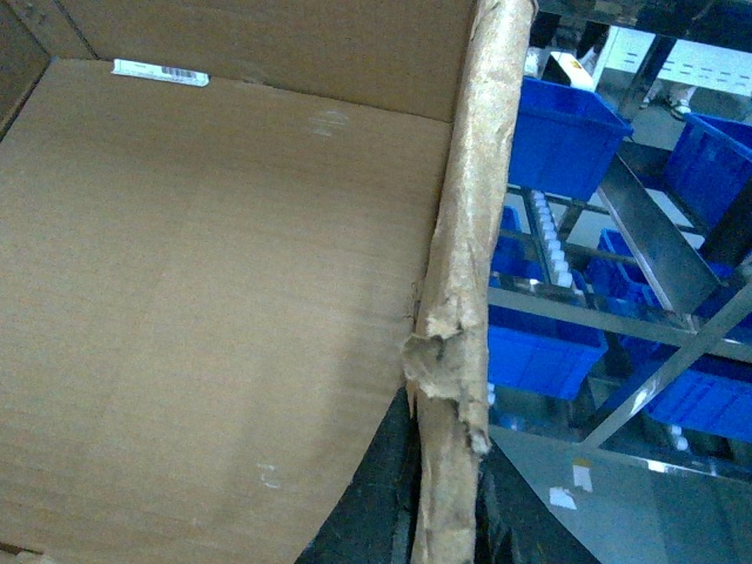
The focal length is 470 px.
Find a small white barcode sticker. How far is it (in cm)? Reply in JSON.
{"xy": [161, 74], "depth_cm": 31.5}
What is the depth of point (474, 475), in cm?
7.0
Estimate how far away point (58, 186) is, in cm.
28.7
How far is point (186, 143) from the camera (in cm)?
29.8
